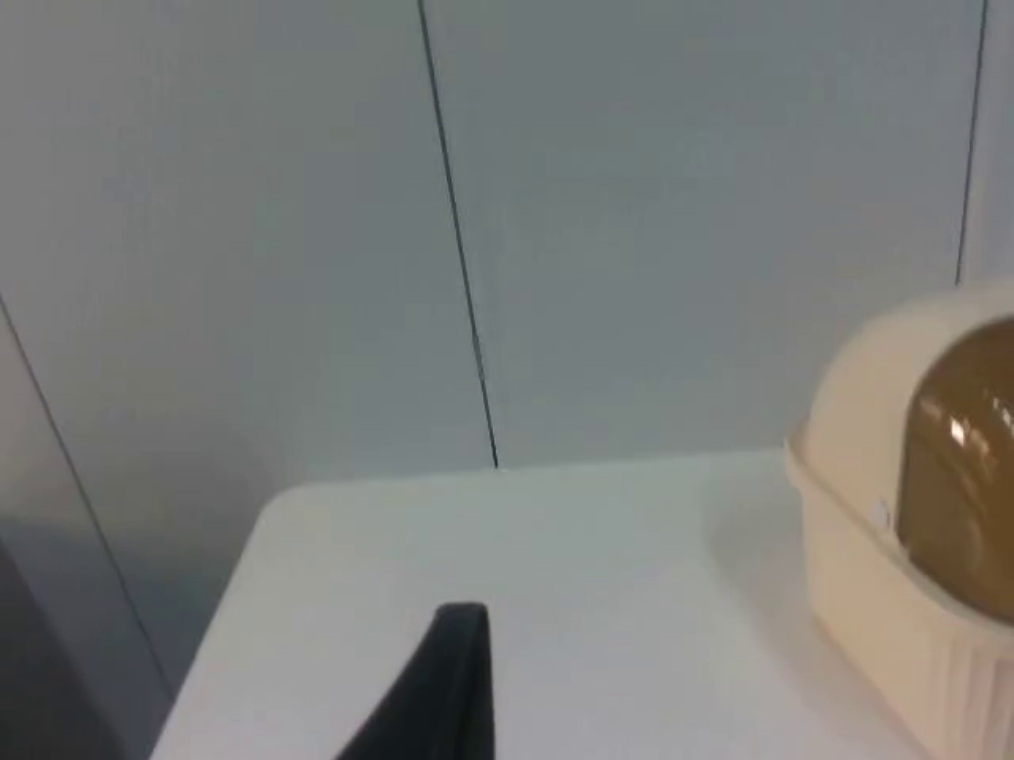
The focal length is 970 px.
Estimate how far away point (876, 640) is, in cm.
58.9
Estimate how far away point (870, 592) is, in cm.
57.9
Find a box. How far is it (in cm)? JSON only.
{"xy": [888, 540], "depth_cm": 54.6}
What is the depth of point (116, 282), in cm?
80.7
